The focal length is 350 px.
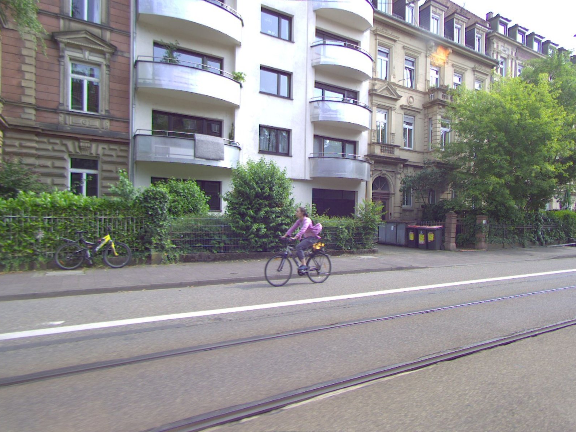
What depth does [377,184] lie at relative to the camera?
22.5 metres

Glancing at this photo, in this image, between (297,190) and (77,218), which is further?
(297,190)

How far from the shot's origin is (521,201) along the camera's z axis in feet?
59.7

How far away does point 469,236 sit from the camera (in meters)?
18.2

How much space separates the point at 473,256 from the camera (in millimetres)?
14169

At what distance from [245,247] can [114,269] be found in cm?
414

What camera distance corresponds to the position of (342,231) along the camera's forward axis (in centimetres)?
1343

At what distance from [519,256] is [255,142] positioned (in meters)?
12.8

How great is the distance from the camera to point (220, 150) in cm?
1566

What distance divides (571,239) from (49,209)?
1052 inches

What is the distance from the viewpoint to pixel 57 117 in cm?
1386

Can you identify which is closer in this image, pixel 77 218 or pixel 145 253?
pixel 77 218

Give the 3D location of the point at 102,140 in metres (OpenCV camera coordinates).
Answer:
(-7.59, -2.95, 14.62)

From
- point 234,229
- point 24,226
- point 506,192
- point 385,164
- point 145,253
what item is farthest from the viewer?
point 385,164

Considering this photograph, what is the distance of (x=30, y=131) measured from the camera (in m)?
13.3

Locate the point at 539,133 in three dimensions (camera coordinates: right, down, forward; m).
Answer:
(13.38, -4.21, 18.75)

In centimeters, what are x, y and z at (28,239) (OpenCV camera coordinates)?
(-633, 56, 869)

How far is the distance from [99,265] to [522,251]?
17328mm

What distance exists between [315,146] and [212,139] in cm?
675

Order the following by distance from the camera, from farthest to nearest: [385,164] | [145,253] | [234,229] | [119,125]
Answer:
[385,164]
[119,125]
[234,229]
[145,253]

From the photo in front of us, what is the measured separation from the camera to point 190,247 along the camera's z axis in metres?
10.9

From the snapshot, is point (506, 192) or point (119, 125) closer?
point (119, 125)

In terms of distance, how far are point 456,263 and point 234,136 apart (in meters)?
11.0
